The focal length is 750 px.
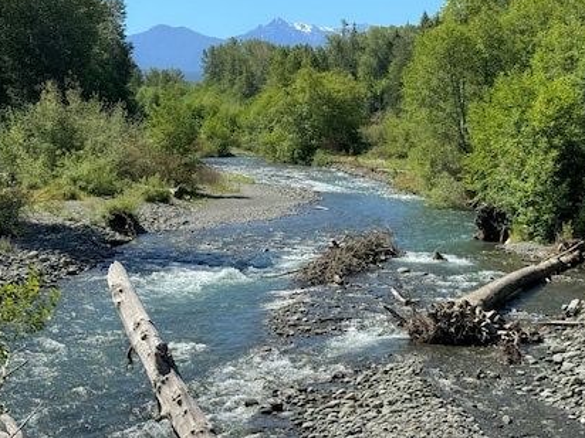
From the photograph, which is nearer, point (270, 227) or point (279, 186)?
point (270, 227)

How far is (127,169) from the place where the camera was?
48.2m

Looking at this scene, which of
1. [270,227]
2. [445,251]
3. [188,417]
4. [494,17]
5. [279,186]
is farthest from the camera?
[279,186]

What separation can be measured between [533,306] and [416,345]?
5346 millimetres

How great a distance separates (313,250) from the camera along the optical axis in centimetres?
3246

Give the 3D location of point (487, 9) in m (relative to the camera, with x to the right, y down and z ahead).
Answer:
(13.10, -14.08, 50.12)

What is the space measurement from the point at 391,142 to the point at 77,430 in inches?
2612

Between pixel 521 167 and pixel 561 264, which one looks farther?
pixel 521 167

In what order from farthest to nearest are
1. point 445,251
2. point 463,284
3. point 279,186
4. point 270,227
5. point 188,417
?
point 279,186
point 270,227
point 445,251
point 463,284
point 188,417

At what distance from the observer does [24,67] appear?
5817cm

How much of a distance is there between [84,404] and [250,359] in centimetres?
415

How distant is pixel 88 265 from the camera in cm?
2944

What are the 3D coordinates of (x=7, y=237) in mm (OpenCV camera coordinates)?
(-11054, 754, 30265)

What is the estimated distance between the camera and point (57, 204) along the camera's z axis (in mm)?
38391

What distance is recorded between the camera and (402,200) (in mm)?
48621

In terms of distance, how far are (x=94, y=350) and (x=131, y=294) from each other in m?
9.19

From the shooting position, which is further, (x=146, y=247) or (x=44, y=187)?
(x=44, y=187)

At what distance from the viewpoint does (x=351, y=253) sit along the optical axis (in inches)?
1127

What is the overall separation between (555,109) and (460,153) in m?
14.9

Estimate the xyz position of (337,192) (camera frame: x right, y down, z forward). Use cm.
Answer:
(329, -196, 5487)

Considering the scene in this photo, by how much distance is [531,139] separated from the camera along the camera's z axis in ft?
106

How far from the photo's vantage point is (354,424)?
14221 millimetres

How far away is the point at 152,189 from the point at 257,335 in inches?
1071
